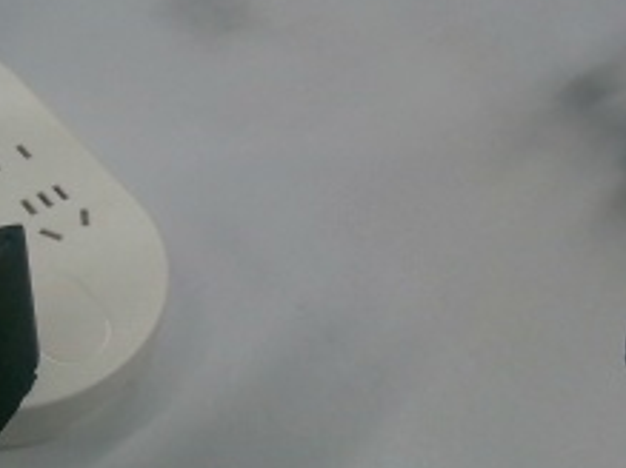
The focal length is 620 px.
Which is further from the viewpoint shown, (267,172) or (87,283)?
(267,172)

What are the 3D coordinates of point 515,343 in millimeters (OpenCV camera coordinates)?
(91, 49, 287)

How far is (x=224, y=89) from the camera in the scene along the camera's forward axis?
330mm

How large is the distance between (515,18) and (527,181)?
0.18 meters

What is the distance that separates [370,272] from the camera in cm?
28.6

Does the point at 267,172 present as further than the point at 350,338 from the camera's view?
Yes

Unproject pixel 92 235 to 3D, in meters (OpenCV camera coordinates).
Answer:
(-0.077, 0.000, 0.213)

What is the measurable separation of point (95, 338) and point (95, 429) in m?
0.04

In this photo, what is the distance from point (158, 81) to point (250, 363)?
16.2 centimetres

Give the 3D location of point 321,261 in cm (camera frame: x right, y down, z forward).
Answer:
(0.3, 1.2, 28.1)

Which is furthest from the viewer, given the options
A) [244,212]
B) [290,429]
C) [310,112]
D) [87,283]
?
[310,112]

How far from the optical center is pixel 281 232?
11.18 inches

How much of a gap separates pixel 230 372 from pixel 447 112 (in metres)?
0.22

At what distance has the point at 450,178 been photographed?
13.50 inches

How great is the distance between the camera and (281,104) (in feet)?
1.11

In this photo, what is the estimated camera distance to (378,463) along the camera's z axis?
0.23 meters

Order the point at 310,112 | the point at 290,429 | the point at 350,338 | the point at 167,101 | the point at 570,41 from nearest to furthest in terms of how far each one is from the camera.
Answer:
1. the point at 290,429
2. the point at 350,338
3. the point at 167,101
4. the point at 310,112
5. the point at 570,41

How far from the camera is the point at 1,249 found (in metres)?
0.08

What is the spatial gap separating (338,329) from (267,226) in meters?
0.06

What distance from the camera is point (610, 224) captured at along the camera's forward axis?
14.21 inches

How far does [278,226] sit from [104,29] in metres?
0.15

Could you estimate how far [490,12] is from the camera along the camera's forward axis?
1.559 ft
